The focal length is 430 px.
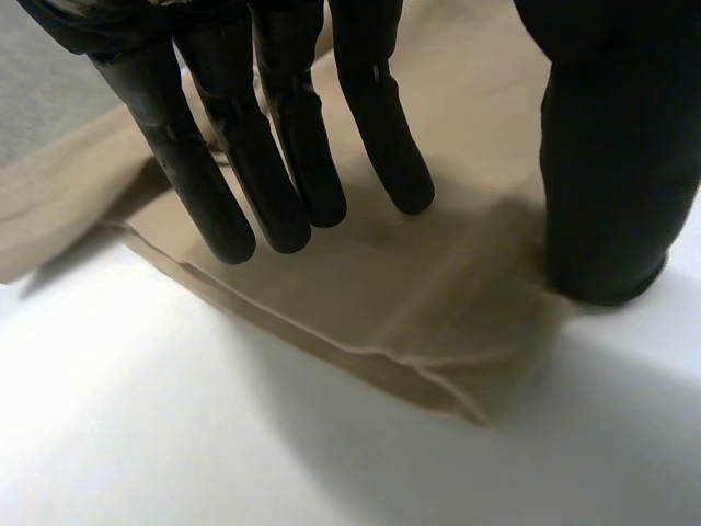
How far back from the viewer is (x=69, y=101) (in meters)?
0.62

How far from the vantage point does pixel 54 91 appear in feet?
1.99

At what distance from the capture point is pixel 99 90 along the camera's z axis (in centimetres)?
63.9

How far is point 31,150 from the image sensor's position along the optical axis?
61.0 cm
